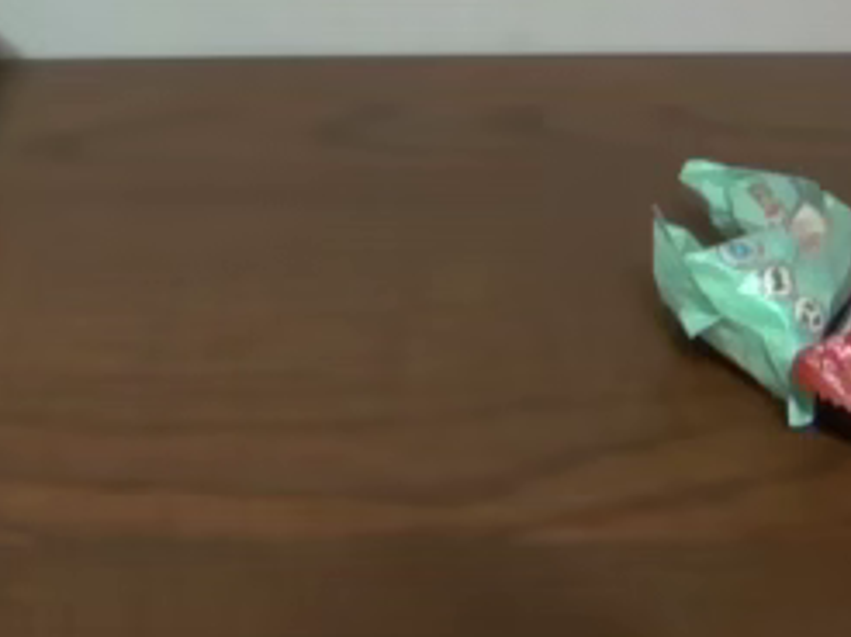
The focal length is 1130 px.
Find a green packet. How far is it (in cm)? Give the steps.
Pixel: (755, 289)
Edges: (655, 245), (831, 315)
Apparent size = sqrt((831 - 655)^2 + (315 - 245)^2) = 189 px
Real size: about 5.9 cm
Depth = focal length * real size / apparent size = 1130 * 5.9 / 189 = 35.3 cm
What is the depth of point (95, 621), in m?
0.295
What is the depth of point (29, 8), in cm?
60.0
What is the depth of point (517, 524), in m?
0.323
